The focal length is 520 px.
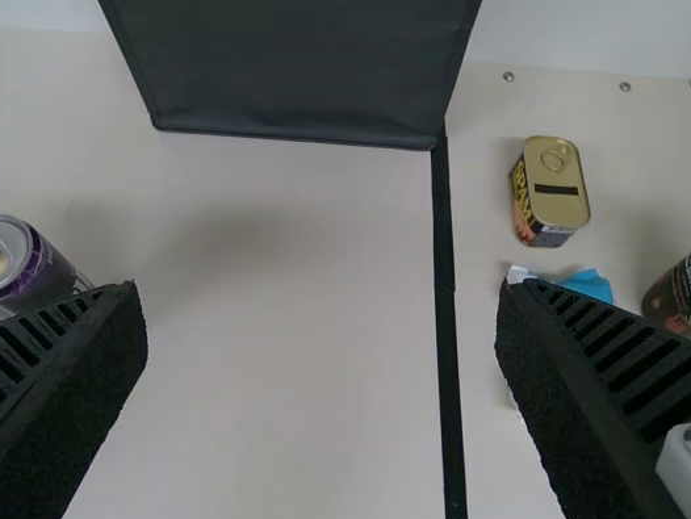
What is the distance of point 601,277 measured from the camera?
44.8 cm

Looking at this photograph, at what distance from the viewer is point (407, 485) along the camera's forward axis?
399mm

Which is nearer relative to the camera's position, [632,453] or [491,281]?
[632,453]

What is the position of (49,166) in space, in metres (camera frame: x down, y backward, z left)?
(-0.091, -0.505, 0.288)

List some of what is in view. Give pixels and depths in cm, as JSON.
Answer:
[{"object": "can", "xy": [15, 267], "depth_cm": 30.3}]

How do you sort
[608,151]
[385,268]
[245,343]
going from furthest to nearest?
1. [608,151]
2. [385,268]
3. [245,343]

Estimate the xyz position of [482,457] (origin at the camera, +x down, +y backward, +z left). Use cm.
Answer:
(15.9, -40.9, -11.0)

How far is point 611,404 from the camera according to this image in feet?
0.244

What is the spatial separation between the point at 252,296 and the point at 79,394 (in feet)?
1.221

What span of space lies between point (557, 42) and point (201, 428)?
53.5cm

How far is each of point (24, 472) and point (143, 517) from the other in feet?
1.191

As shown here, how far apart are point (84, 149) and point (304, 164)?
218 millimetres

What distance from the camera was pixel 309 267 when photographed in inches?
18.61

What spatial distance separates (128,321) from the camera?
10.8 centimetres

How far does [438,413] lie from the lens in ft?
1.388

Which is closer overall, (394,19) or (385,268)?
(394,19)

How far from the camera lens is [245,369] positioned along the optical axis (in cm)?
43.1

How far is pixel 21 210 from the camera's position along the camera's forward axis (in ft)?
1.586
